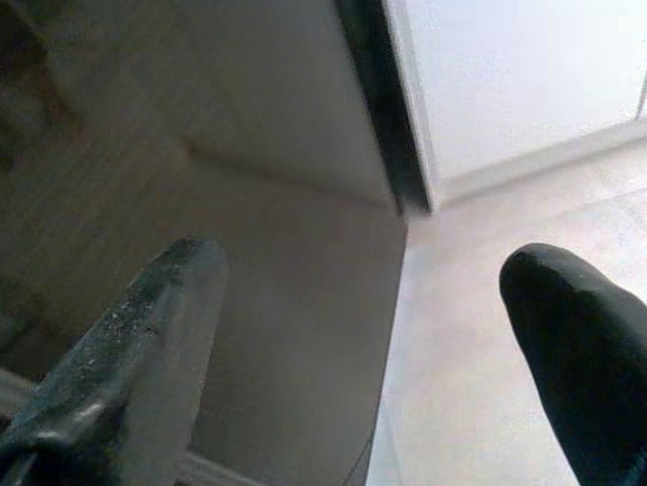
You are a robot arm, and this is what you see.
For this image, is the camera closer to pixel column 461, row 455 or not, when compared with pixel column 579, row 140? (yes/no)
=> Yes
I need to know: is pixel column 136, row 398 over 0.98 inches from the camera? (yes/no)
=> Yes
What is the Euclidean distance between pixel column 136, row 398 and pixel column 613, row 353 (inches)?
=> 2.7 inches
